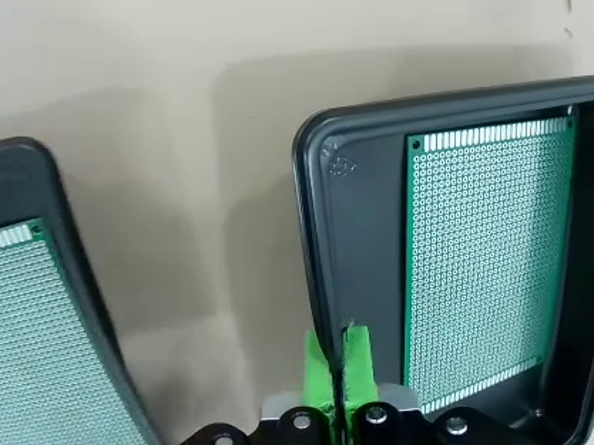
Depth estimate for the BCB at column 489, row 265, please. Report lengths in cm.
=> Around 17.2cm.
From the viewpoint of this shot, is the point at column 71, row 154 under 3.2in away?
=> No.
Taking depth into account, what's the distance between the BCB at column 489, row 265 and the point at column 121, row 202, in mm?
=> Around 125mm.
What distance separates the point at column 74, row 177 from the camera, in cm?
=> Around 14.8cm.
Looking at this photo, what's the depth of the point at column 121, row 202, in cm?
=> Around 15.6cm.
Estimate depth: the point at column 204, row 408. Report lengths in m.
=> Around 0.201m.
